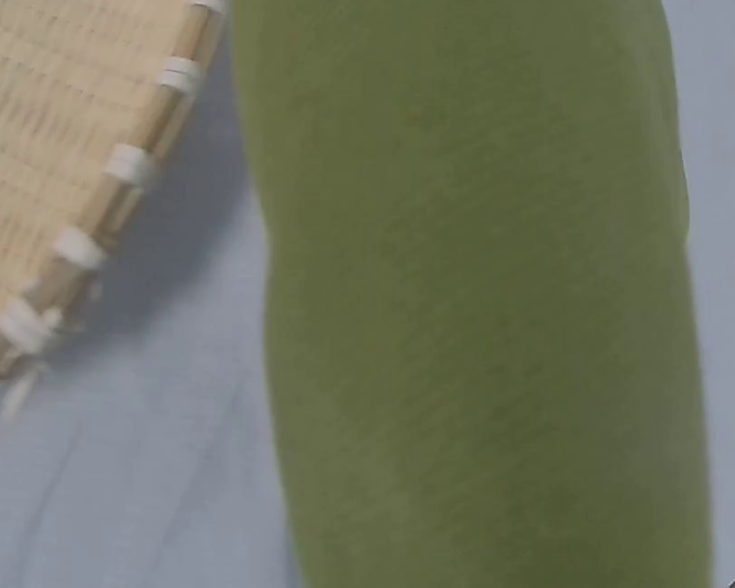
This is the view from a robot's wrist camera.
The range from the camera to the point at [231, 366] is 19.9 centimetres.
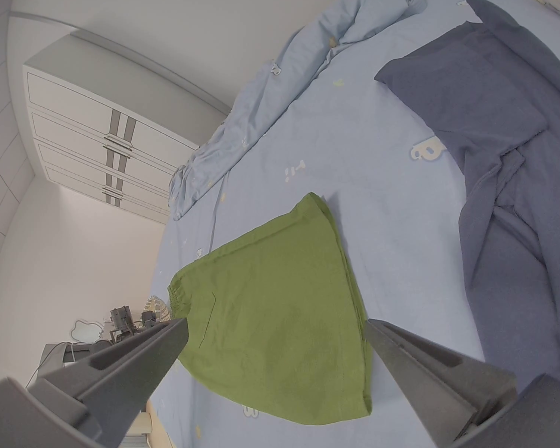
The range from the camera to the point at [328, 332] is 19.0 centimetres.
